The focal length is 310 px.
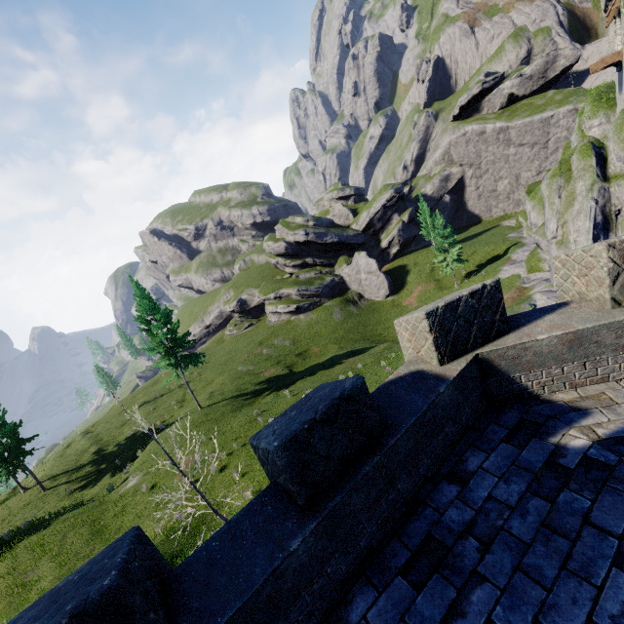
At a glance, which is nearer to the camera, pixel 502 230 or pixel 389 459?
pixel 389 459

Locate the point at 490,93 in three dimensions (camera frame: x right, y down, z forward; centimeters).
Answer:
(3261, -3990, 5688)

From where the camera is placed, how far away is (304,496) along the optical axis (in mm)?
3381

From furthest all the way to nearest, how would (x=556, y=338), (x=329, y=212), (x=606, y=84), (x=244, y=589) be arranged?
(x=329, y=212)
(x=606, y=84)
(x=556, y=338)
(x=244, y=589)

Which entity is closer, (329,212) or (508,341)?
(508,341)

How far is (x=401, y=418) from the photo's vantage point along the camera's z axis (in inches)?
164

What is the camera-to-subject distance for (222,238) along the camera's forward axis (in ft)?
262

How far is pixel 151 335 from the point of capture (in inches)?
1276

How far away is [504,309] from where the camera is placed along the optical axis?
489 cm

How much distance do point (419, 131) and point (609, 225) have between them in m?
61.6

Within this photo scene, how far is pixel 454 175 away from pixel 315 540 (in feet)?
232

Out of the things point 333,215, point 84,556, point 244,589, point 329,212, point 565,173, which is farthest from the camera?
point 329,212

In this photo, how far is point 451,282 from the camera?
47094 mm

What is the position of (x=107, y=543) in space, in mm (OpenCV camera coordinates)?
(-12848, 14565, 19625)

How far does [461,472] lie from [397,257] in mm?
60108

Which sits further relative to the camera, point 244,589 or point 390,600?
point 390,600

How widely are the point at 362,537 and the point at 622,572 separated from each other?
2.41m

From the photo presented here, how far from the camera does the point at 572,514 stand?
11.2 feet

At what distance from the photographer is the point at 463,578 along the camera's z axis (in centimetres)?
324

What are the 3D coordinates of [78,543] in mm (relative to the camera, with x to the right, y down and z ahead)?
(-15191, 15064, 20297)

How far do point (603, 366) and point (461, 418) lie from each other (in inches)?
87.5

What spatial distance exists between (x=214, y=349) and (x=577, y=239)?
1961 inches

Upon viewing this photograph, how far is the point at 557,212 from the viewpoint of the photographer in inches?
877
